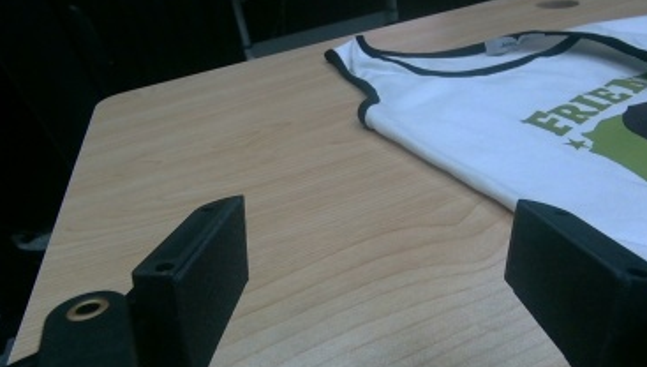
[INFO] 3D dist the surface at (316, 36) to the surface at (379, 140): 178 centimetres
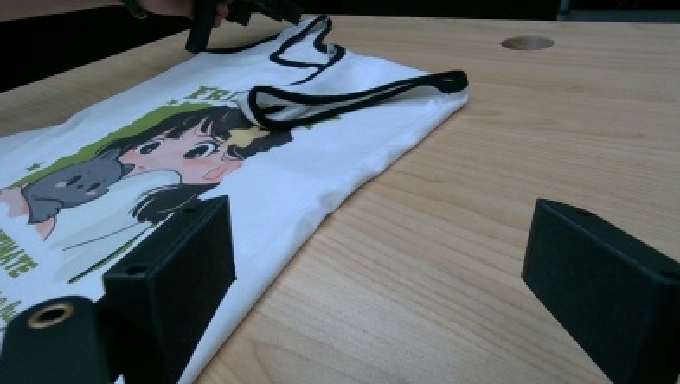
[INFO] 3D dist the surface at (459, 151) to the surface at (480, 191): 4 centimetres
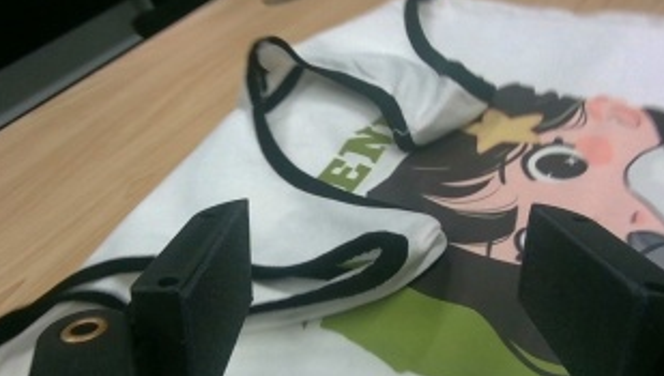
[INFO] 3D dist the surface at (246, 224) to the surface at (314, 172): 14 centimetres
